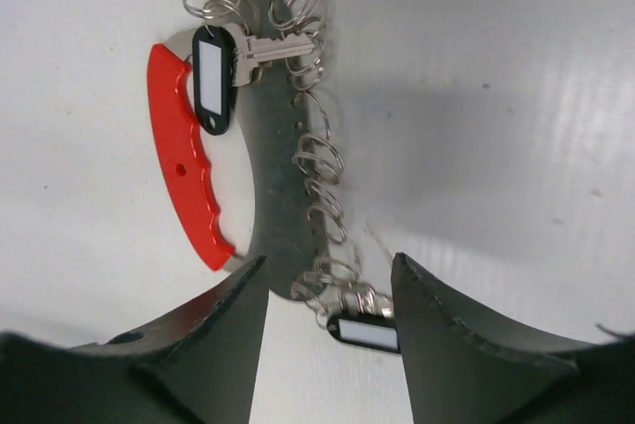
Going 10 centimetres along the direction the fingers point: short of the key seen at column 258, row 50 still? (yes/no)
Answer: no
Identify whether the key seen at column 258, row 50 is left or right of the gripper in the image.
Answer: left
